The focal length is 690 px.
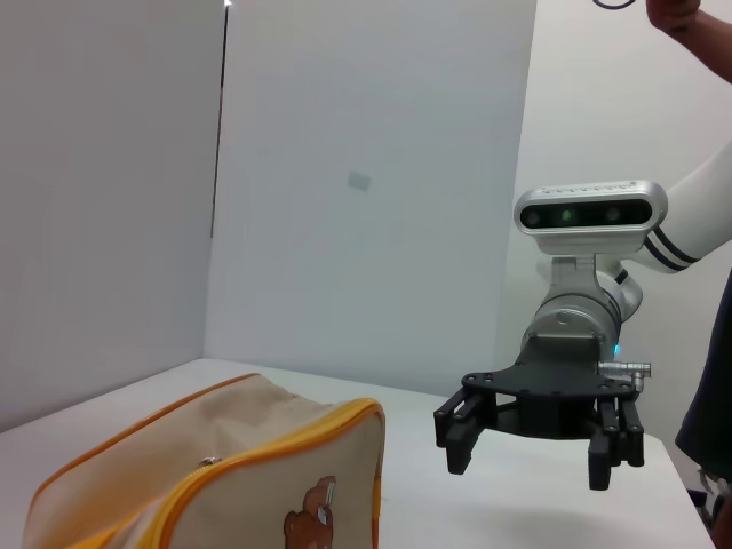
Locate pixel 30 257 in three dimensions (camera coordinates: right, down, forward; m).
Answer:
(-0.313, -0.019, 0.672)

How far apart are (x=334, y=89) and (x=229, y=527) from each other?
765 mm

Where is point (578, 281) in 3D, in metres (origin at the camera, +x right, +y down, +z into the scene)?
(0.158, 0.003, 0.504)

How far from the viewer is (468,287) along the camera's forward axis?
0.948 meters

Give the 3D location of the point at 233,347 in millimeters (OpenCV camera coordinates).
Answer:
(-185, 103, 1034)

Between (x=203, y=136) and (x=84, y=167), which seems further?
(x=203, y=136)

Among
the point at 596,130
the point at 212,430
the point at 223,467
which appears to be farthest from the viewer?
the point at 596,130

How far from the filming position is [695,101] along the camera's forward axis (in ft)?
5.197

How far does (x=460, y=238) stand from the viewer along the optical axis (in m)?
0.946

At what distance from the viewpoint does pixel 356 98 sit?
3.150 ft

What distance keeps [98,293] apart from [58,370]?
0.315 ft

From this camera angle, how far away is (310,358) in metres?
1.008

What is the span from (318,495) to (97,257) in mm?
524

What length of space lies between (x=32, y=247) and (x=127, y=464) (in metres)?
0.430

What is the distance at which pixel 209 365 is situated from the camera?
0.998 metres

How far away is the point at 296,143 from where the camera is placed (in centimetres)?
98.6

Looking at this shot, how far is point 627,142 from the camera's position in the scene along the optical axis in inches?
64.08

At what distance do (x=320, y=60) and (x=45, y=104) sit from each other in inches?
16.29

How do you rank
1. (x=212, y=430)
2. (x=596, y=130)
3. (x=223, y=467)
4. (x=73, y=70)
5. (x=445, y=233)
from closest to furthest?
(x=223, y=467) < (x=212, y=430) < (x=73, y=70) < (x=445, y=233) < (x=596, y=130)

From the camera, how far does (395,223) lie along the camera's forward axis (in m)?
0.964

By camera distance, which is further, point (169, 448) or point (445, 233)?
point (445, 233)

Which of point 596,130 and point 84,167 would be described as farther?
point 596,130

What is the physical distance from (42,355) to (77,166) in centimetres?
19.5
